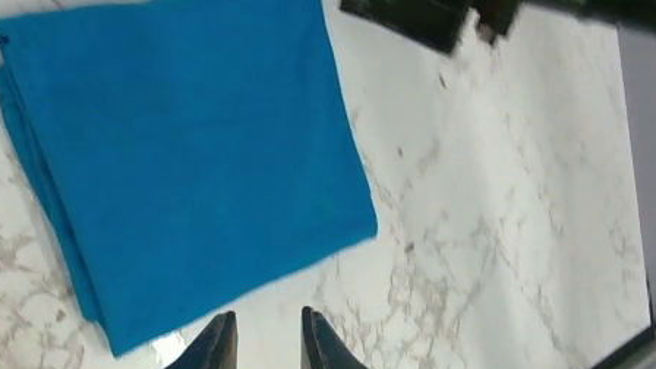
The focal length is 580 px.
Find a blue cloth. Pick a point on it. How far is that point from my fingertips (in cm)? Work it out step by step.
Where the fingertips would meet: at (265, 320), depth ≈ 14.9 cm
Blue cloth: at (177, 122), depth ≈ 37.3 cm
Ahead = object depth − fingertip depth = 37.3 − 14.9 = 22.4 cm
Right of the fingertips ≈ -5.9 cm
Down from the fingertips ≈ -10.1 cm
Total distance = √(ahead² + right² + down²) = √(22.4² + (-5.9)² + (-10.1)²) = 25.3 cm
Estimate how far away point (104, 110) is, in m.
0.350
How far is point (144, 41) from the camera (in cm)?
35.9
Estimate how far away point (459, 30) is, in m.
0.322
